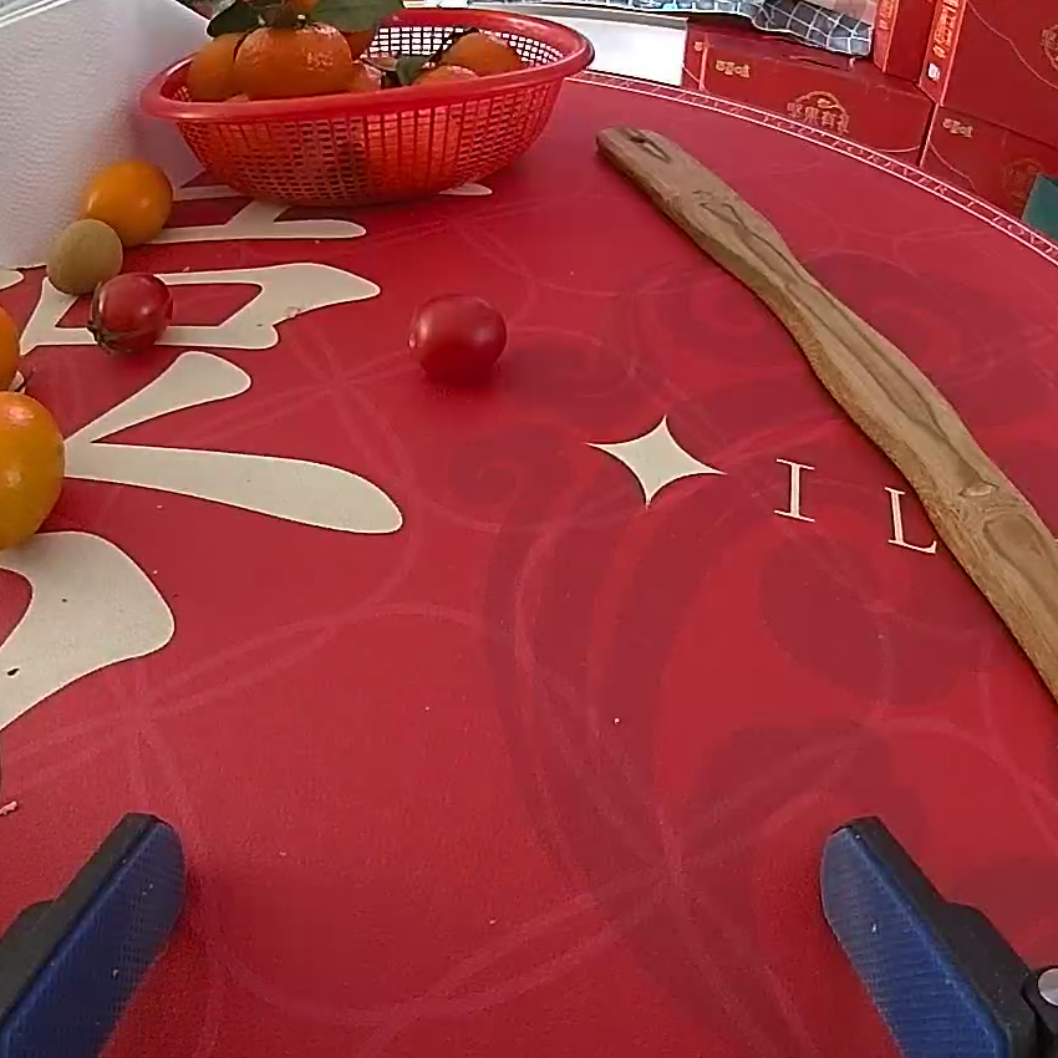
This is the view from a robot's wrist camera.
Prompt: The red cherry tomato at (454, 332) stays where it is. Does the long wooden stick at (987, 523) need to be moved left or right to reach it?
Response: left

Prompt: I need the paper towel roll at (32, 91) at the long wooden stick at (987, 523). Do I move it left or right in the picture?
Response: right

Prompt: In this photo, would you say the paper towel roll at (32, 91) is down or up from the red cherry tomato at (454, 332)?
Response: up

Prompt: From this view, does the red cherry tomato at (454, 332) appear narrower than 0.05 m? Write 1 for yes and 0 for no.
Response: 1

